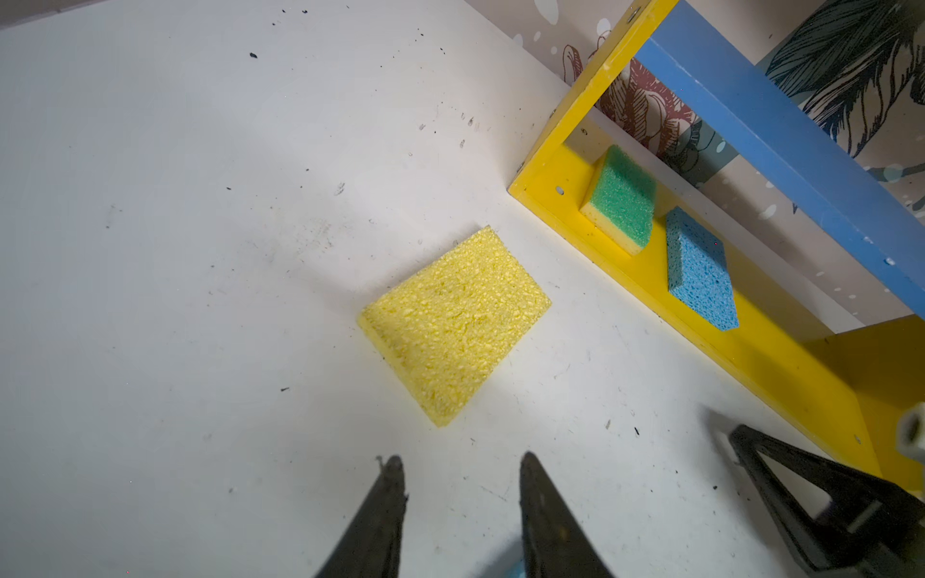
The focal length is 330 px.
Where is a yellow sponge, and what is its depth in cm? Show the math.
Pixel: (453, 321)
Edges: (422, 269), (496, 367)
Span in the image = sqrt((496 - 422)^2 + (367 - 269)^2) = 123 px
Real span ≈ 7.4 cm
Distance from the camera = focal length * real span / span in the image = 330 * 7.4 / 123 = 19.9 cm
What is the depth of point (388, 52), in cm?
32.0
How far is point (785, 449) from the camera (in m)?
0.24
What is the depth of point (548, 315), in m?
0.26
